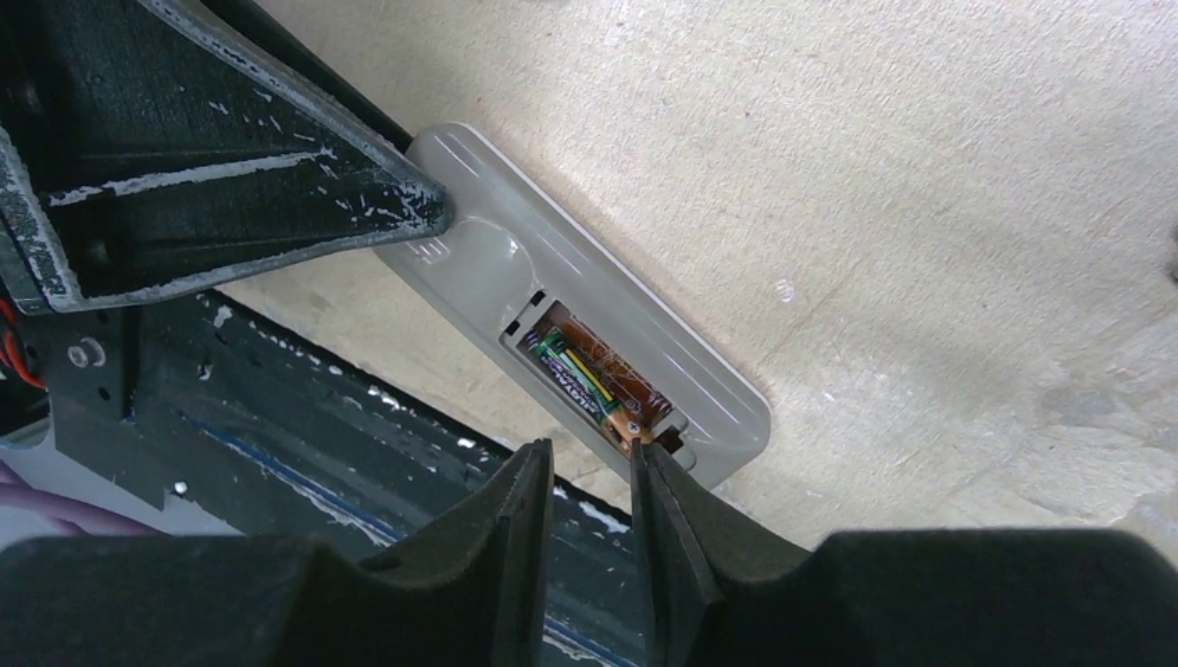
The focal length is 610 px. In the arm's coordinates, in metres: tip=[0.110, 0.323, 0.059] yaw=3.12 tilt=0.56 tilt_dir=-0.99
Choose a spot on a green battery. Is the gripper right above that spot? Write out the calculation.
Green battery: at (591, 375)
Going straight down, the gripper lands at: (630, 394)
Error right in the picture ≈ -0.011 m
Error up in the picture ≈ 0.005 m
Picture right, in the arm's axes = (cos(yaw), sin(yaw)) = (cos(3.12), sin(3.12)) = (-1.000, 0.022)
Picture up, in the arm's axes = (-sin(yaw), cos(yaw)) = (-0.022, -1.000)
Move = error right × picture right + error up × picture up = -0.011 × (-1.000, 0.022) + 0.005 × (-0.022, -1.000) = (0.011, -0.005) m
New position = tip + move = (0.110, 0.323) + (0.011, -0.005) = (0.121, 0.318) m
Distance to move = √(0.011² + (-0.005)²) = 0.012 m
Lined up (within 0.02 m)? 0.012 < 0.02, so yes
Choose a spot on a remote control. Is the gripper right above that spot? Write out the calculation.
Remote control: at (473, 250)
Going straight down, the gripper lands at: (630, 394)
Error right in the picture ≈ -0.048 m
Error up in the picture ≈ 0.039 m
Picture right, in the arm's axes = (cos(yaw), sin(yaw)) = (cos(3.12), sin(3.12)) = (-1.000, 0.022)
Picture up, in the arm's axes = (-sin(yaw), cos(yaw)) = (-0.022, -1.000)
Move = error right × picture right + error up × picture up = -0.048 × (-1.000, 0.022) + 0.039 × (-0.022, -1.000) = (0.047, -0.040) m
New position = tip + move = (0.110, 0.323) + (0.047, -0.040) = (0.157, 0.283) m
Distance to move = √(0.047² + (-0.040)²) = 0.062 m
Lined up (within 0.02 m)? 0.062 ≥ 0.02, so no
